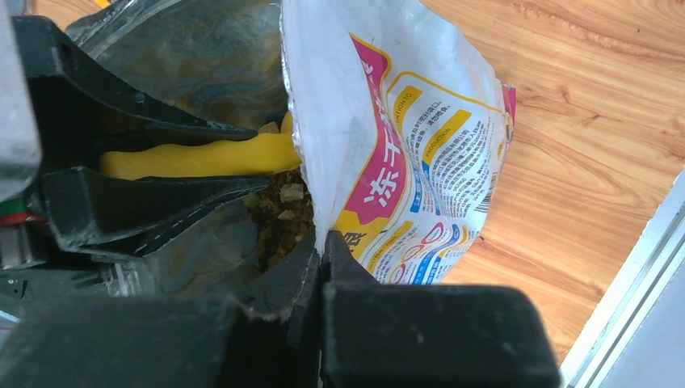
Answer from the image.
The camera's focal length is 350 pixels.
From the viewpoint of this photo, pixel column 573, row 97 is 36 cm away.
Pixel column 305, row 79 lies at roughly 11 cm from the camera.
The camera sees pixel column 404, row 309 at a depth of 3 cm.
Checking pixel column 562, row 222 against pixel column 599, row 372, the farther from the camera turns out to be pixel column 599, row 372.
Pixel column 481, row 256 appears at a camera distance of 41 cm.
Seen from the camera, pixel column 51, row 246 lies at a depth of 11 cm.
